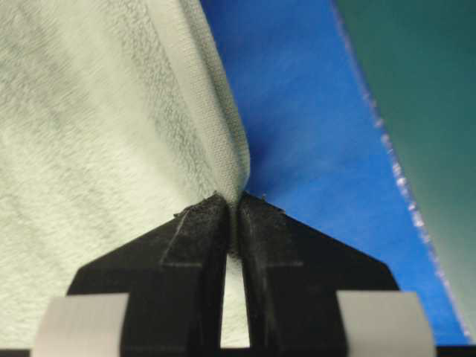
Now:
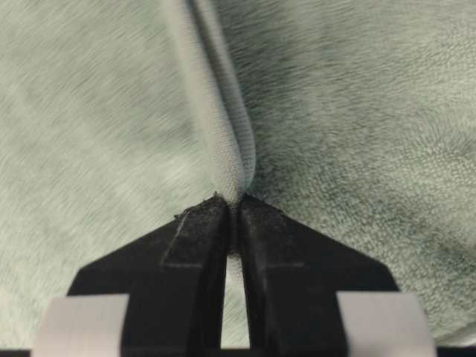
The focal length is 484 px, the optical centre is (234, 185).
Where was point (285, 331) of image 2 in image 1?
on the gripper
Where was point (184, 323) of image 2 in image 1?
on the gripper
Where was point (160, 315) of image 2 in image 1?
on the gripper
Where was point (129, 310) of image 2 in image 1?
on the gripper
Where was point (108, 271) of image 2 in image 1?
on the gripper
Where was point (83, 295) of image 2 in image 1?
on the gripper
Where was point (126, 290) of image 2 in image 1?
on the gripper
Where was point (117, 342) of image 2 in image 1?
on the gripper
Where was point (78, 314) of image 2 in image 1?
on the gripper
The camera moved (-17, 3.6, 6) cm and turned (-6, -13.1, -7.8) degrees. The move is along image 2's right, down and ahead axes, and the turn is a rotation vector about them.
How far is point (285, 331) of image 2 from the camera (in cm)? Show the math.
Same point in image 1: it moves with the camera, so can't triangulate
Depth by eye ≈ 7.7 cm
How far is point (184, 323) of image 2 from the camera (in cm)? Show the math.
Same point in image 1: it moves with the camera, so can't triangulate
Depth by eye ≈ 7.8 cm
